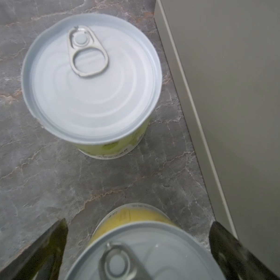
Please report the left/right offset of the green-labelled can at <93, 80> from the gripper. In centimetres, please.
Left by 2.3 centimetres.
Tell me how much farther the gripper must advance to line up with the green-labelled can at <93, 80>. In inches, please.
Roughly 1.2 inches.
